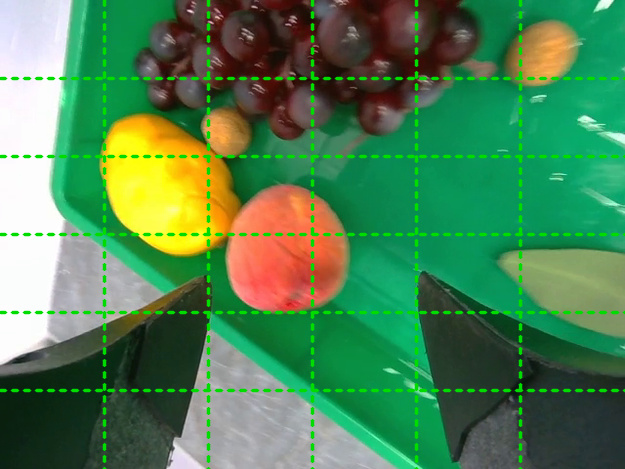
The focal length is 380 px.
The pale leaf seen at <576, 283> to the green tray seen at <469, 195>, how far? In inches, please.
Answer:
2.6in
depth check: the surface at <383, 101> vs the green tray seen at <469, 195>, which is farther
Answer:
the green tray seen at <469, 195>
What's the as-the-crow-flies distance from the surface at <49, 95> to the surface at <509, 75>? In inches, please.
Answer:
11.9in
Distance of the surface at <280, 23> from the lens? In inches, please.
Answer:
6.4in
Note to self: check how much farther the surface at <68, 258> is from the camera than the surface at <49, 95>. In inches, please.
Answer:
2.8in
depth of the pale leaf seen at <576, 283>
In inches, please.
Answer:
7.2in
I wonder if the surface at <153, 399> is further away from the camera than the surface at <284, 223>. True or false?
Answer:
false
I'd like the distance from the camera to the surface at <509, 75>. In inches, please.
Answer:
6.6in
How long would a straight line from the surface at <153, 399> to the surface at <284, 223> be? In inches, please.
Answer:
4.1in
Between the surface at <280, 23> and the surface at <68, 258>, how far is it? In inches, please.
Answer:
11.9in
